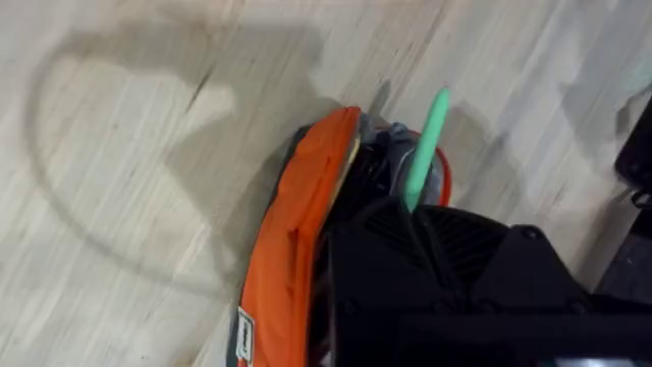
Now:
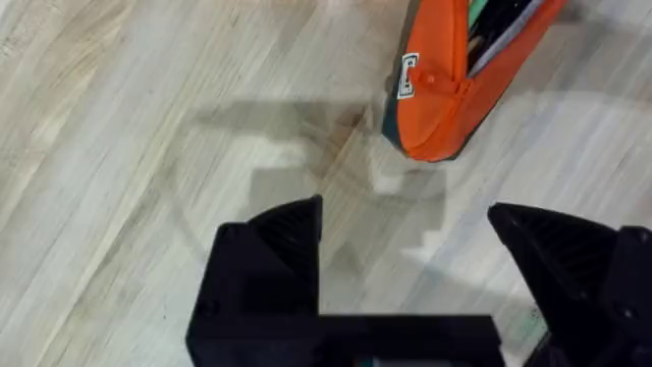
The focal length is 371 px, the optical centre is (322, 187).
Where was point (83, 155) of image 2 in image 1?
out of view
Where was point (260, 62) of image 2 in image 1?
[40, 325]
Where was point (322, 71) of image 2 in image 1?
[135, 320]
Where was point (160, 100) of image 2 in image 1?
out of view
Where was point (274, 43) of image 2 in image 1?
[59, 298]
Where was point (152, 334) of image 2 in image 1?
out of view
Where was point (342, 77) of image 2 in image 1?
[164, 322]
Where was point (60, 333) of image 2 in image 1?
out of view
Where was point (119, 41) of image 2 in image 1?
out of view
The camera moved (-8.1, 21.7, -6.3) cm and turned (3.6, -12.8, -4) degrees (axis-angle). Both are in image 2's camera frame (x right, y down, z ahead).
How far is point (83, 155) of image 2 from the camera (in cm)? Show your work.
Match in image 1: out of view, so can't triangulate
Depth ≈ 34.7 cm
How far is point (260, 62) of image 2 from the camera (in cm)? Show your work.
Match in image 1: (40, 325)
Lens distortion: small
With the camera's turn undone = (40, 325) rotated by (-3.6, 12.8, 4) degrees = (141, 317)
Parallax in y = 317 − 62 = 255 px
Pixels from centre = 317 − 187 = 130 px
Depth = (focal length × move down − pixels from centre × move ahead) ÷ parallax = (371 × 21.7 − 130 × (-6.3)) ÷ 255 = (8050.7 − (-819)) ÷ 255 = 8869.7 ÷ 255 = 34.8 cm
